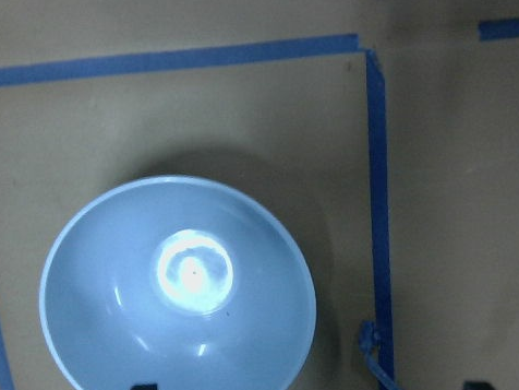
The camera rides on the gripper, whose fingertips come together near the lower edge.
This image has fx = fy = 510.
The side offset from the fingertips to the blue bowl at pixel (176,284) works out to seven centimetres left.
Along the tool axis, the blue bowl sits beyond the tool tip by fourteen centimetres.
